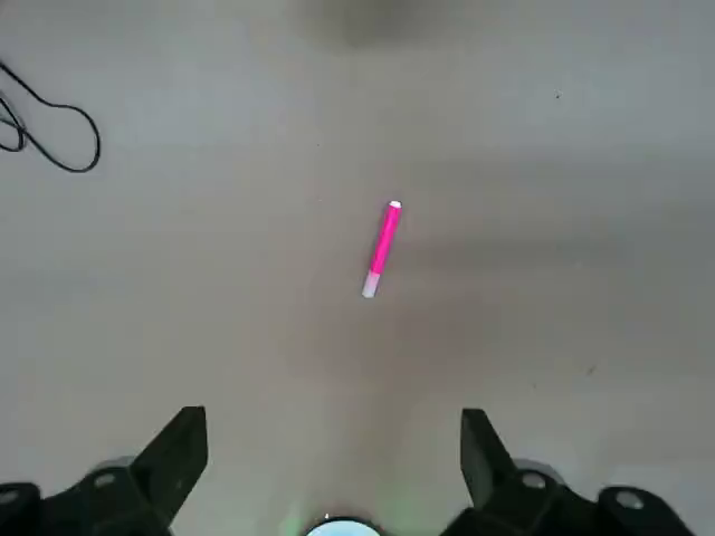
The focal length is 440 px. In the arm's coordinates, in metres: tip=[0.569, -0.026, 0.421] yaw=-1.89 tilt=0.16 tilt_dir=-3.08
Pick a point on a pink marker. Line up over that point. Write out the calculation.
Pink marker: pixel (393, 211)
Going straight down, the gripper lands at: (338, 225)
Gap right in the image ~ 0.070 m
Gap up in the image ~ 0.018 m
Image right, in the arm's axes = (cos(yaw), sin(yaw)) = (cos(-1.89), sin(-1.89)) = (-0.314, -0.949)
Image up, in the arm's axes = (-sin(yaw), cos(yaw)) = (0.949, -0.314)
Move = gap right * image right + gap up * image up = 0.070 * (-0.314, -0.949) + 0.018 * (0.949, -0.314) = (-0.005, -0.072) m
New position = tip + move = (0.569, -0.026) + (-0.005, -0.072) = (0.564, -0.098) m
Length of the move = sqrt((-0.005)**2 + (-0.072)**2) = 0.072 m
Lined up before the move (within 0.02 m)? 0.072 >= 0.02, so no
